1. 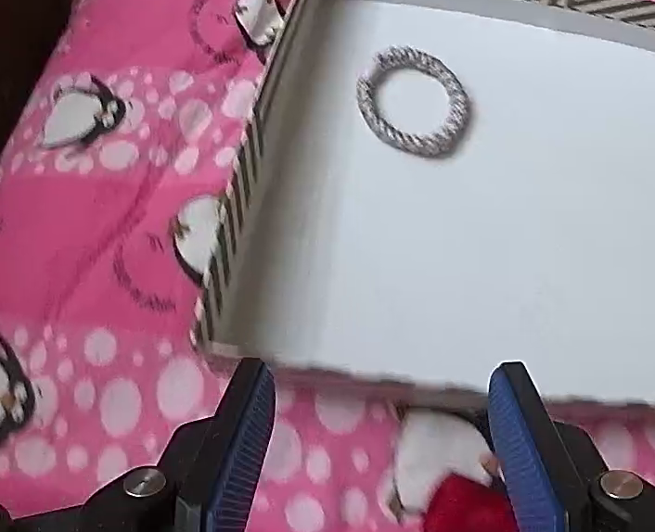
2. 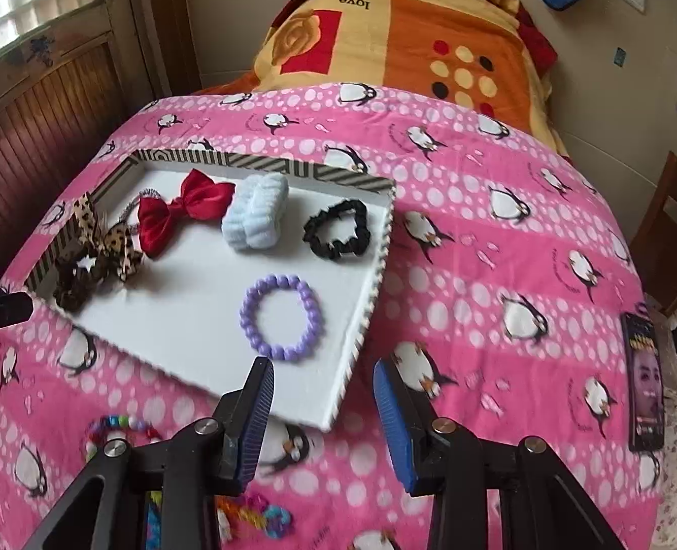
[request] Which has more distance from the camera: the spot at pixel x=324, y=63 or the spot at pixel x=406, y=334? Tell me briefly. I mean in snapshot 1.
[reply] The spot at pixel x=324, y=63 is more distant.
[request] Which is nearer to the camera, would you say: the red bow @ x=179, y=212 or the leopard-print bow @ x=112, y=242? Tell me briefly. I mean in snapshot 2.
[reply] the leopard-print bow
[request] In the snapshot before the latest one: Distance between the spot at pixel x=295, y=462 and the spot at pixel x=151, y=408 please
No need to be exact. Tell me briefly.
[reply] Looks like 6cm.
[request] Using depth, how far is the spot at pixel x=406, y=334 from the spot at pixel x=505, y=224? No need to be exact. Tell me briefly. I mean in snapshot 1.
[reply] approx 7cm
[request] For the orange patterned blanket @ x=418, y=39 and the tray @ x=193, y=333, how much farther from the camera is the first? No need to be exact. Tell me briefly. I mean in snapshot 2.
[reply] 17cm, approximately.
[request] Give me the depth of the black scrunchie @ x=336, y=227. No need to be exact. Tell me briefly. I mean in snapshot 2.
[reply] It's about 29cm away.
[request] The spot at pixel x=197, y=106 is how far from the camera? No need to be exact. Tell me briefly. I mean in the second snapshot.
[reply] Looks like 42cm.
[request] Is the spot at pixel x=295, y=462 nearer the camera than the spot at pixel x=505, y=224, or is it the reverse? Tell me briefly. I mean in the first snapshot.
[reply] The spot at pixel x=295, y=462 is closer to the camera.
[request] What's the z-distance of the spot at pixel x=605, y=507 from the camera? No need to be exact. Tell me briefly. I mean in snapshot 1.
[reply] The camera is 7cm from the spot at pixel x=605, y=507.
